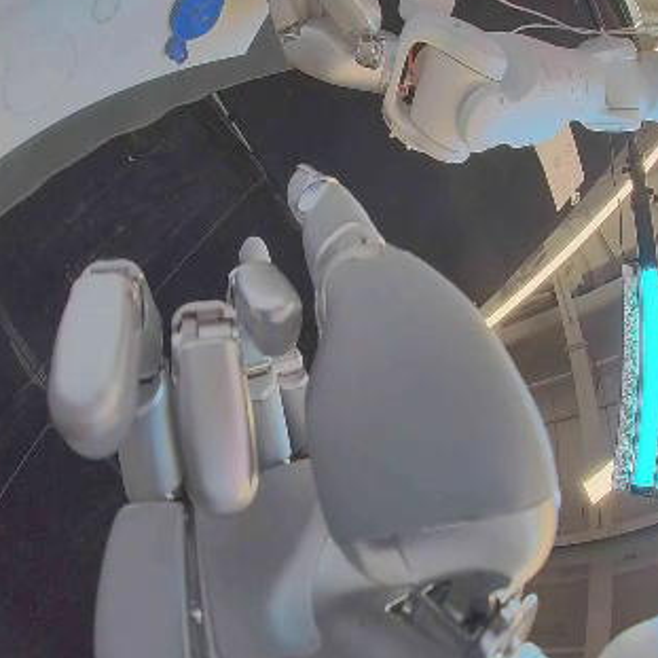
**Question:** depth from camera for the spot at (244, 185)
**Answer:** Maybe 101.0 centimeters.

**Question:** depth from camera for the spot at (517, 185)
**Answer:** Maybe 99.7 centimeters.

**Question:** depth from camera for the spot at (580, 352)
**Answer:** Maybe 201.1 centimeters.

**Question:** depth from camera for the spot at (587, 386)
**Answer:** Maybe 189.7 centimeters.

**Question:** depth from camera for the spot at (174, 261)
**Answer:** Maybe 81.0 centimeters.

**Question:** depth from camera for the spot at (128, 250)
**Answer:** Maybe 70.7 centimeters.

